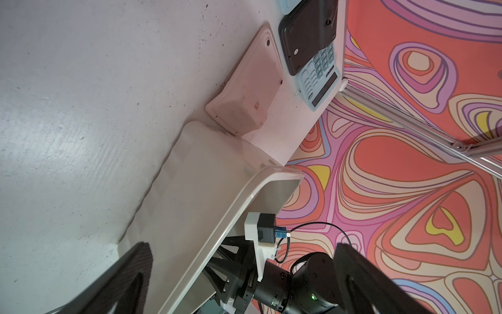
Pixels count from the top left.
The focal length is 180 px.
Q: How far apart sideways are the gripper tips and the pale calculator at 244,86, and in what direction? I need it in centimeters. No need to be exact.
A: 1 centimetre to the left
Q: Estimate how much forward motion is left before the fingertips come level with the pale calculator at 244,86. I need it in centimeters. No need to be exact.
A: 20 centimetres
Q: How much up or down, in end-effector terms, separates the jaws' aim from the pale calculator at 244,86? I need it in centimeters. No need to be exact.
A: 6 centimetres up
